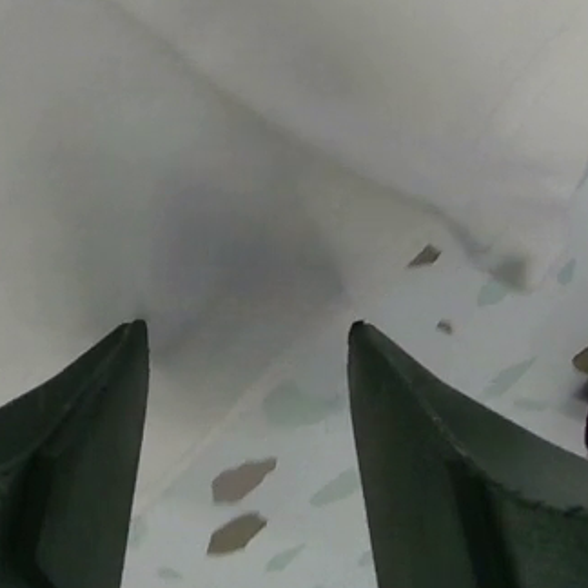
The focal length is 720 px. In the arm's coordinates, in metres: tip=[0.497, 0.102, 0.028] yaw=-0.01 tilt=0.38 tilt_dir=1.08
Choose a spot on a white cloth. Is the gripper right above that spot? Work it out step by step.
White cloth: pixel (9, 66)
Going straight down, the gripper lands at: (238, 307)
Error right in the picture ≈ -0.039 m
Error up in the picture ≈ 0.056 m
Picture right, in the arm's axes = (cos(yaw), sin(yaw)) = (cos(-0.01), sin(-0.01)) = (1.000, -0.010)
Picture up, in the arm's axes = (-sin(yaw), cos(yaw)) = (0.010, 1.000)
Move = error right × picture right + error up × picture up = -0.039 × (1.000, -0.010) + 0.056 × (0.010, 1.000) = (-0.038, 0.056) m
New position = tip + move = (0.497, 0.102) + (-0.038, 0.056) = (0.459, 0.158) m
Distance to move = √((-0.038)² + 0.056²) = 0.068 m
Lined up (within 0.02 m)? 0.068 ≥ 0.02, so no
